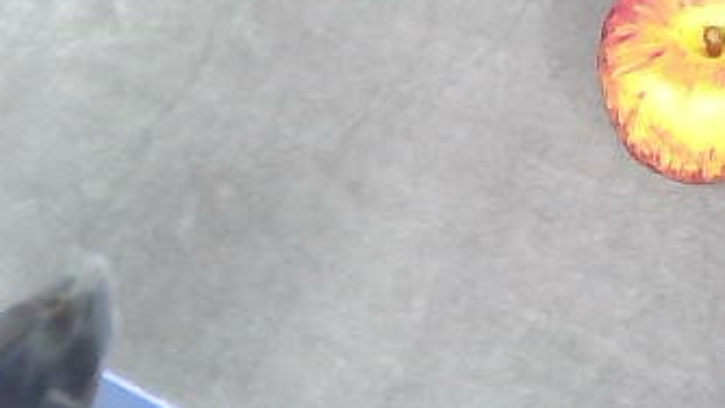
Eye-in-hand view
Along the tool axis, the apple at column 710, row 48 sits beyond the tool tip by 0.173 m.
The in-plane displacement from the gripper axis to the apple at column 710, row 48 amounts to 0.079 m to the right and 0.021 m down.
